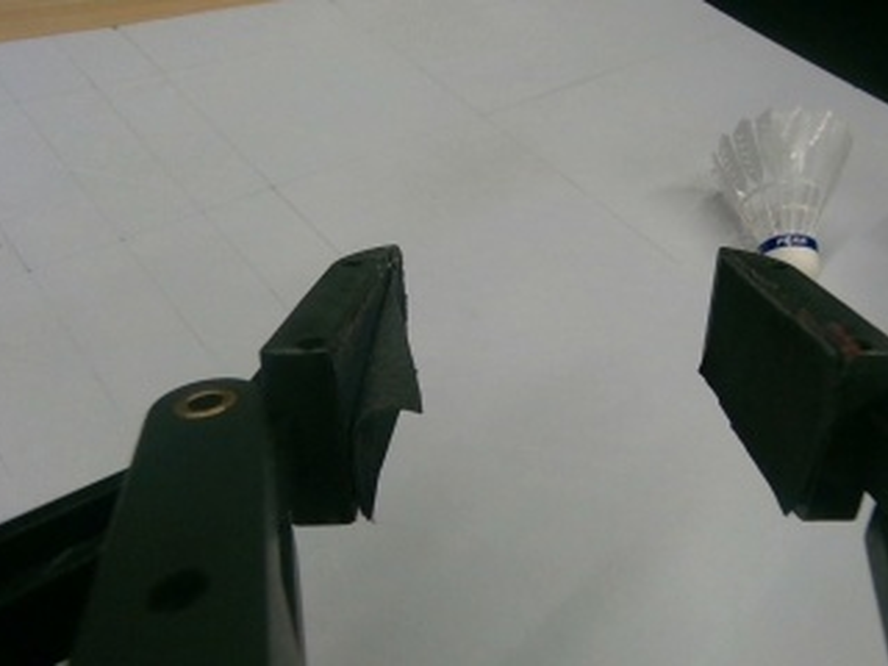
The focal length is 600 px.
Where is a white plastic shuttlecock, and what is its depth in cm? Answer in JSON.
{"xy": [783, 154], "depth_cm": 26.5}
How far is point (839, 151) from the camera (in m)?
0.271
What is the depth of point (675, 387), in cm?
22.7
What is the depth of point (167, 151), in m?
0.258
